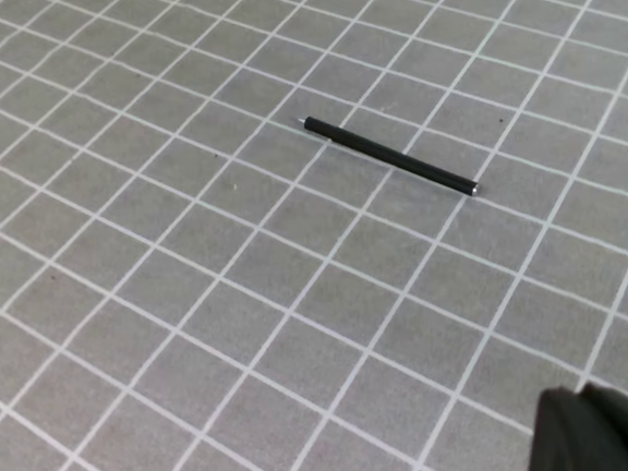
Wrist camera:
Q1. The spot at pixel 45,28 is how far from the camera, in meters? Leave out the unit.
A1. 0.54

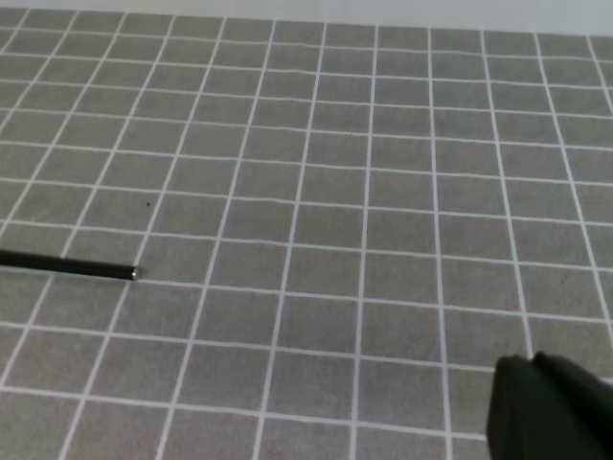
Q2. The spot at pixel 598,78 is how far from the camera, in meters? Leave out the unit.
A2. 0.52

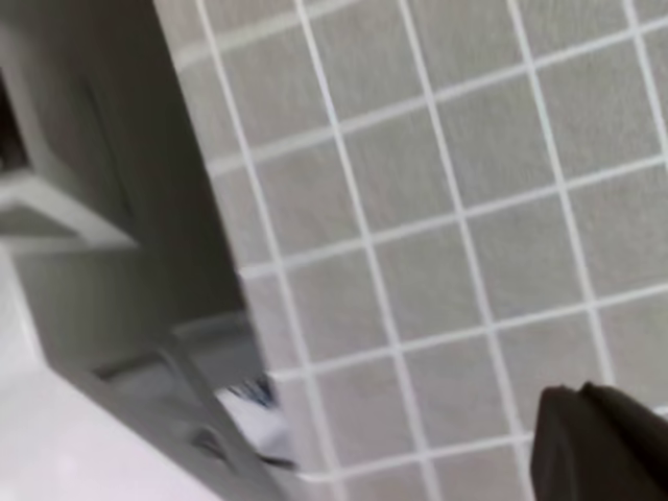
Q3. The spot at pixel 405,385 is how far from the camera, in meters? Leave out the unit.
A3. 0.28

